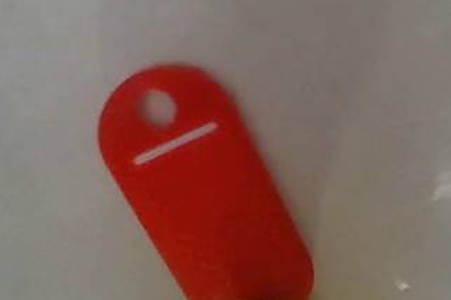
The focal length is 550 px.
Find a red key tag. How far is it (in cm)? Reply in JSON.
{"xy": [203, 204], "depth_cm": 8.5}
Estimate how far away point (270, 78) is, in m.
0.082
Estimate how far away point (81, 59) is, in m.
0.083
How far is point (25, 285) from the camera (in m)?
0.097
